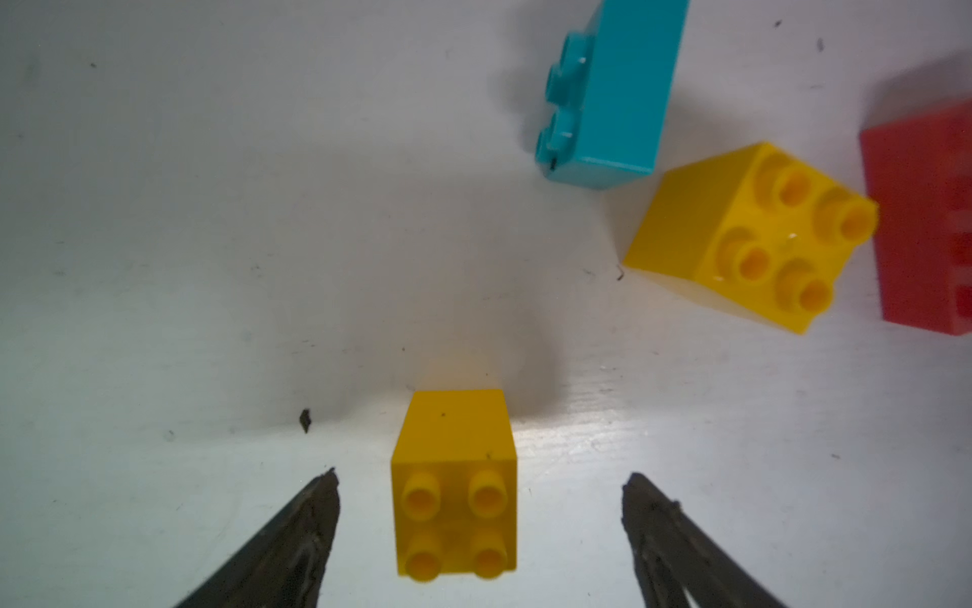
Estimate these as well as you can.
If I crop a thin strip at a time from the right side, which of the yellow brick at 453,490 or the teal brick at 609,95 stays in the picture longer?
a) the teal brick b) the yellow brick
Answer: b)
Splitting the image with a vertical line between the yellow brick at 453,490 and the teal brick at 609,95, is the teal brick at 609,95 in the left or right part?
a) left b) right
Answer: b)
